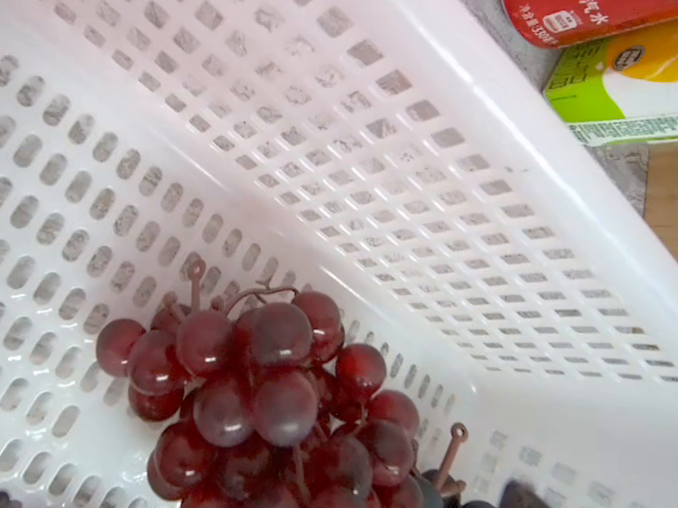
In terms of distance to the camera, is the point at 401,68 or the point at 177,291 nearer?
the point at 401,68

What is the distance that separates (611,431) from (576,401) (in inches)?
0.61

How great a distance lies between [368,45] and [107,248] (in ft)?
0.372

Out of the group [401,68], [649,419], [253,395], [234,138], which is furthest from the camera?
[649,419]

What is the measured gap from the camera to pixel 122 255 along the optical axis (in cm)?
17.9

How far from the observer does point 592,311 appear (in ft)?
0.633

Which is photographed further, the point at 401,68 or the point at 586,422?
the point at 586,422

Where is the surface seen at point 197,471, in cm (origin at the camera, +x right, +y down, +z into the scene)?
(-4.3, 6.0, 16.1)

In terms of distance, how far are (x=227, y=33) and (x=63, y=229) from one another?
86 mm

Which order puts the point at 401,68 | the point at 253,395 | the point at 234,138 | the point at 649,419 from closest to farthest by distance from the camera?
the point at 401,68 → the point at 253,395 → the point at 234,138 → the point at 649,419

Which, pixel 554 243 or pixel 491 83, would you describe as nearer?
pixel 491 83

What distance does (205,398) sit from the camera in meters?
0.152

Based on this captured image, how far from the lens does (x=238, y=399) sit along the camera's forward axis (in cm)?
15.2

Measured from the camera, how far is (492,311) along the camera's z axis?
8.58 inches

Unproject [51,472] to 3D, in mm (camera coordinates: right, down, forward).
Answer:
(-97, 68, 173)

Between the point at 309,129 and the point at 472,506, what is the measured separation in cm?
15.8

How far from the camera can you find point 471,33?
122 millimetres

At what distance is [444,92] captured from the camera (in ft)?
0.418

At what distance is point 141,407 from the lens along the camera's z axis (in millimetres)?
169

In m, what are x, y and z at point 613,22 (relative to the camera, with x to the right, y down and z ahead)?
(0.116, -0.094, 0.246)

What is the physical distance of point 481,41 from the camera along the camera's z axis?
0.125m

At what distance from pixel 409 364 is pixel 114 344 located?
0.450 feet

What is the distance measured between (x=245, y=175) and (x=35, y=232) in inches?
2.91
